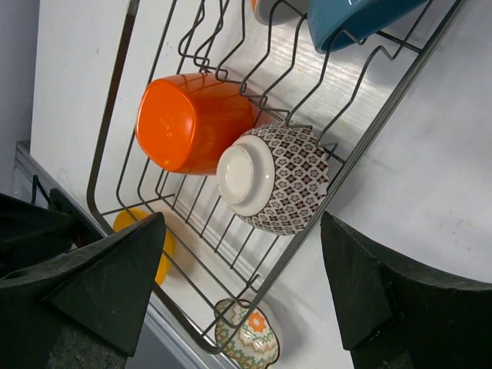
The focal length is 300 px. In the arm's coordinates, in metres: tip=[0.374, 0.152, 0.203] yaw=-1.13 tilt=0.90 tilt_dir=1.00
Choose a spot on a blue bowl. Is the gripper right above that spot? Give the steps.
Blue bowl: pixel (330, 15)
Spot straight below the gripper: (352, 178)
Offset right in the image ≈ 0.016 m (measured parallel to the ground, though from here the point appears left of the landing spot)
Offset up in the image ≈ 0.113 m
Image right, in the arm's axes = (cos(yaw), sin(yaw)) = (cos(-1.13), sin(-1.13)) = (0.427, -0.904)
Image up, in the arm's axes = (-sin(yaw), cos(yaw)) = (0.904, 0.427)
Move = offset right × image right + offset up × image up = 0.016 × (0.427, -0.904) + 0.113 × (0.904, 0.427) = (0.109, 0.034) m
New position = tip + move = (0.374, 0.152) + (0.109, 0.034) = (0.483, 0.186) m
Length of the move = √(0.109² + 0.034²) = 0.114 m
Lined up (within 0.02 m)? 0.114 ≥ 0.02, so no
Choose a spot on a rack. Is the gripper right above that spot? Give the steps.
Rack: pixel (229, 261)
Spot straight below the gripper: (352, 178)
Offset right in the image ≈ -0.161 m
Offset up in the image ≈ -0.128 m
Image right, in the arm's axes = (cos(yaw), sin(yaw)) = (cos(-1.13), sin(-1.13)) = (0.427, -0.904)
Image up, in the arm's axes = (-sin(yaw), cos(yaw)) = (0.904, 0.427)
Move = offset right × image right + offset up × image up = -0.161 × (0.427, -0.904) + (-0.128) × (0.904, 0.427) = (-0.184, 0.091) m
New position = tip + move = (0.374, 0.152) + (-0.184, 0.091) = (0.190, 0.243) m
Length of the move = √((-0.184)² + 0.091²) = 0.205 m
Lined up (within 0.02 m)? 0.205 ≥ 0.02, so no
